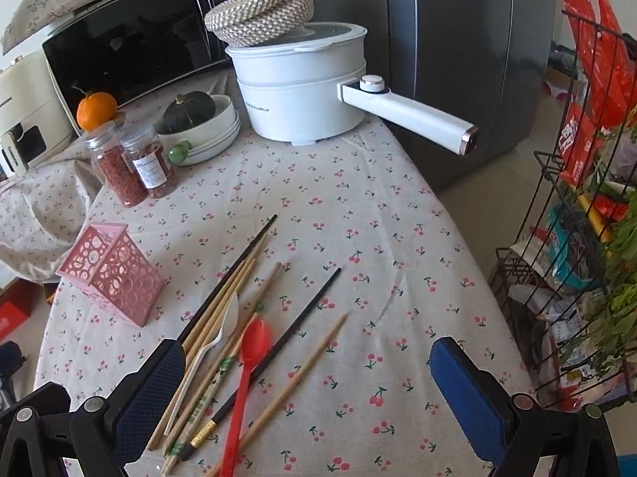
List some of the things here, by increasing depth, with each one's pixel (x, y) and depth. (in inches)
1. black chopstick: [187, 451], 8.0 in
2. pink plastic basket: [104, 262], 9.2 in
3. wooden chopstick: [201, 394], 9.4 in
4. wooden chopstick: [214, 325], 11.1 in
5. glass jar: [105, 147], 13.5 in
6. glass jar: [142, 146], 14.2 in
7. white electric pot: [307, 85], 14.6 in
8. dark green pumpkin: [189, 110], 16.7 in
9. white bowl: [225, 116], 17.5 in

